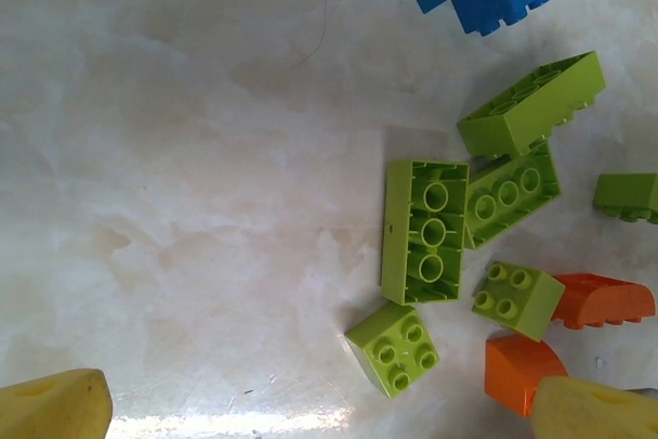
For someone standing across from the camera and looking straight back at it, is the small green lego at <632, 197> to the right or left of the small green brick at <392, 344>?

left

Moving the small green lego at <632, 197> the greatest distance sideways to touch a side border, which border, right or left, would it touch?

left

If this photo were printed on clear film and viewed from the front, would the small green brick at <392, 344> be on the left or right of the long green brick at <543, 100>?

left

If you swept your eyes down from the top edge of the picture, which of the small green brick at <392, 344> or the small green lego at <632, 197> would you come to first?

the small green lego

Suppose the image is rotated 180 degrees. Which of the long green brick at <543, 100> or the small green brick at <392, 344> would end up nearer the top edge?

the small green brick

